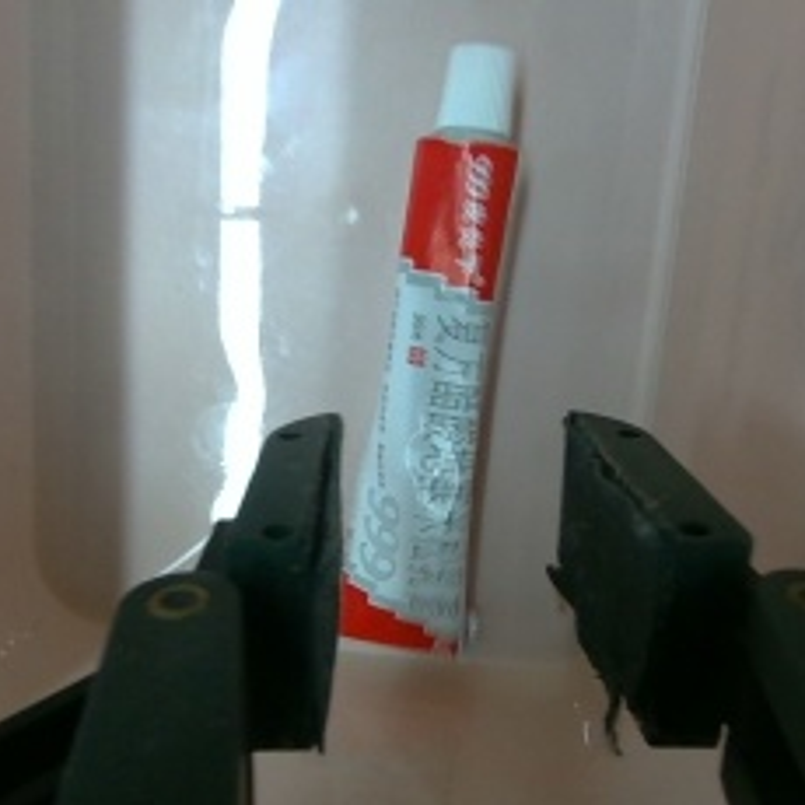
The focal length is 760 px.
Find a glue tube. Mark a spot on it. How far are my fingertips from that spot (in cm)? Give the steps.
Where the fingertips would meet: at (456, 471), depth ≈ 11.4 cm
Glue tube: at (439, 383), depth ≈ 16.4 cm
Forward = object depth - fingertip depth = 16.4 - 11.4 = 5.0 cm
Right of the fingertips ≈ 0.1 cm
Down from the fingertips ≈ -1.6 cm
Distance = √(forward² + right² + down²) = √(5.0² + 0.1² + (-1.6)²) = 5.3 cm
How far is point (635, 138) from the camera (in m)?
0.16
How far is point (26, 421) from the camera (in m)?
0.18
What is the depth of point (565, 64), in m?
0.16
